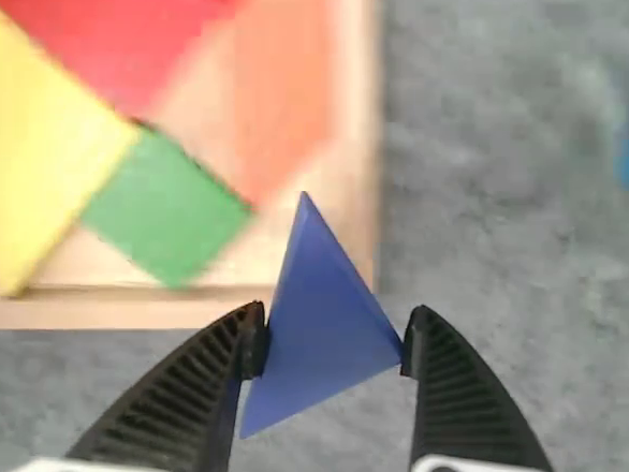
range the blue wooden triangle at (320, 297) to the spot at (514, 347): 88 mm
3D distance between the spot at (20, 37) and the spot at (45, 282): 72 mm
the blue wooden triangle at (320, 297) z-depth: 107 mm
the spot at (75, 340) z distance from camera: 163 mm
estimated depth of the spot at (161, 143): 129 mm
the spot at (20, 37) camera range: 120 mm
estimated depth of the spot at (45, 282): 152 mm
